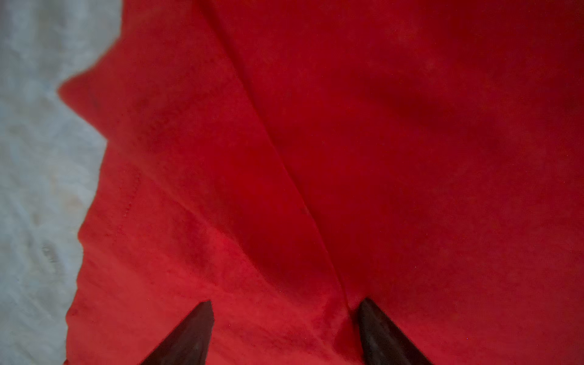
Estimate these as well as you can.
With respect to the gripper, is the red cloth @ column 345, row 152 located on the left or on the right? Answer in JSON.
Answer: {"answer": "right"}
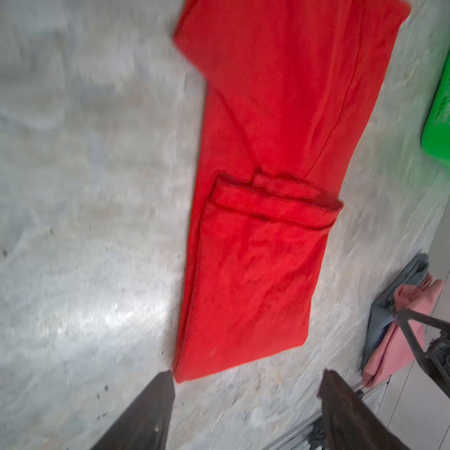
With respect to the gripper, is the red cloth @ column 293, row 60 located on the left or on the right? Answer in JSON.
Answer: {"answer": "right"}
